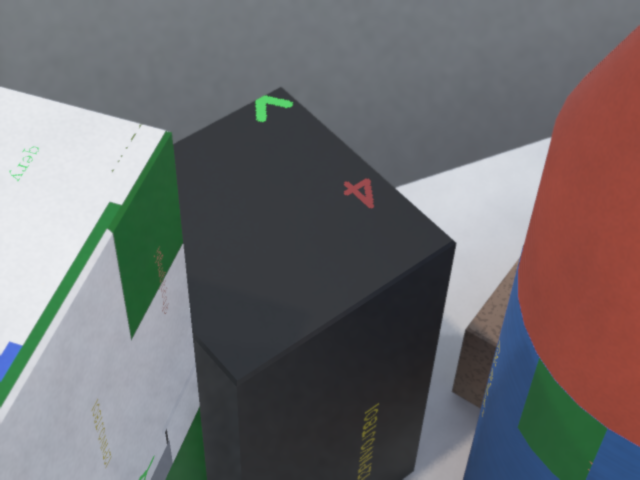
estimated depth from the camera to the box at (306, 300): 0.268 m.
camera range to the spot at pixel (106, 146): 0.191 m.
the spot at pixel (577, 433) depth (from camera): 0.218 m.
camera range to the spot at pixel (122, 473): 0.219 m.
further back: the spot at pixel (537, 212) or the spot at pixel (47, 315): The spot at pixel (537, 212).
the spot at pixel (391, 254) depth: 0.277 m.
